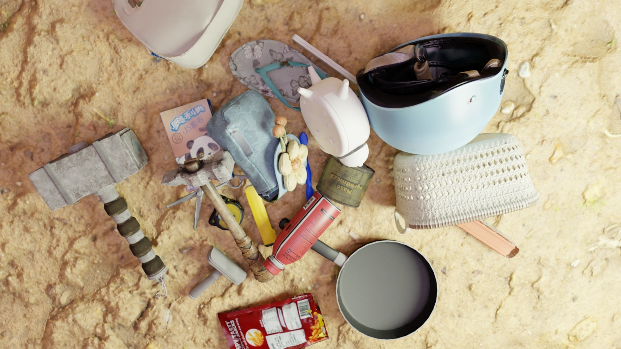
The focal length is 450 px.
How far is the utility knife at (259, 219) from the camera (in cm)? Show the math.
Edge pixels: (248, 185), (272, 245)
Actual span across the line of sight ≈ 12.6 cm
Span in pixels = √((272 - 248)² + (245 - 185)²) = 65 px
Distance = focal length · actual span / span in pixels = 450 · 12.6 / 65 = 87.2 cm
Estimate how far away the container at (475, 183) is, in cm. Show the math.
Edge pixels: (395, 197), (527, 167)
Actual span across the line of sight ≈ 24.6 cm
Span in pixels = √((527 - 395)² + (197 - 167)²) = 135 px
Distance = focal length · actual span / span in pixels = 450 · 24.6 / 135 = 82.0 cm
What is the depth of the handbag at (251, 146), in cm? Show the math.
Edge pixels: (218, 110), (286, 191)
Actual span across the line of sight ≈ 18.6 cm
Span in pixels = √((286 - 218)² + (191 - 110)²) = 106 px
Distance = focal length · actual span / span in pixels = 450 · 18.6 / 106 = 79.0 cm
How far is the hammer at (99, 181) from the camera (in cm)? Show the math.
Edge pixels: (70, 147), (165, 295)
Actual span across the line of sight ≈ 32.4 cm
Span in pixels = √((165 - 70)² + (295 - 147)²) = 176 px
Distance = focal length · actual span / span in pixels = 450 · 32.4 / 176 = 82.8 cm
